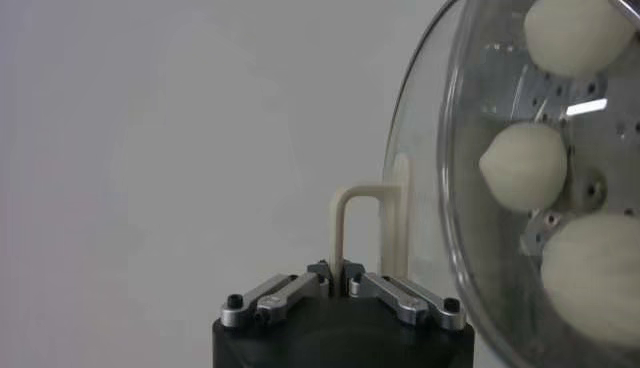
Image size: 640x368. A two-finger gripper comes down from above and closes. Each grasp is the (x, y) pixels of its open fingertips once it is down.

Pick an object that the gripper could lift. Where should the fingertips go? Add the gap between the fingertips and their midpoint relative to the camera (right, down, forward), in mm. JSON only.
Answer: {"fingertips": [[507, 212], [538, 113]], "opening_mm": 88, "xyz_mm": [173, -21, 280]}

